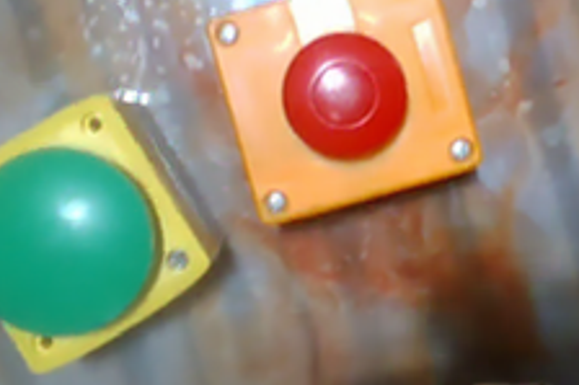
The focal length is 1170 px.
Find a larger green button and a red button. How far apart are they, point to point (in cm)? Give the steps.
Larger green button: pixel (58, 223), depth: about 36.4 cm
Red button: pixel (345, 81), depth: about 36.8 cm
Offset across the image: about 10.0 cm
Depth offset = 36.8 - 36.4 = 0.4 cm
Total distance = sqrt(offset across the image^2 + depth offset^2) = sqrt(10.0^2 + 0.4^2) = 10.0 cm
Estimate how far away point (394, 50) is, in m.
0.387
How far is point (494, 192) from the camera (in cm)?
45.4
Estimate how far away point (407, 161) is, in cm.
38.8
